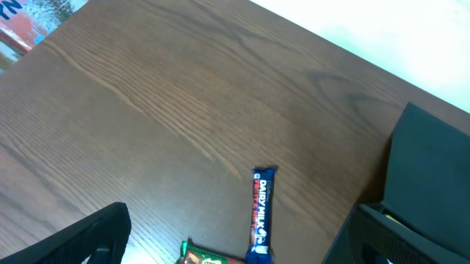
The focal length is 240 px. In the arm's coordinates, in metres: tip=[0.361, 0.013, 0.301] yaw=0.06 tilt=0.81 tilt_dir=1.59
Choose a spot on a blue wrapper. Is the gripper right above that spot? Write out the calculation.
Blue wrapper: pixel (258, 254)
Going straight down, the gripper lands at: (227, 219)
Offset right in the image ~ 0.047 m
Offset up in the image ~ -0.049 m
Image right, in the arm's axes = (cos(yaw), sin(yaw)) = (cos(0.06), sin(0.06)) = (0.998, 0.060)
Image up, in the arm's axes = (-sin(yaw), cos(yaw)) = (-0.060, 0.998)
Move = offset right * image right + offset up * image up = 0.047 * (0.998, 0.060) + (-0.049) * (-0.060, 0.998) = (0.050, -0.046) m
Target = tip + move = (0.361, 0.013) + (0.050, -0.046) = (0.411, -0.033) m
Distance to move = sqrt(0.050**2 + (-0.046)**2) = 0.068 m
Lined up (within 0.02 m)? 0.068 >= 0.02, so no
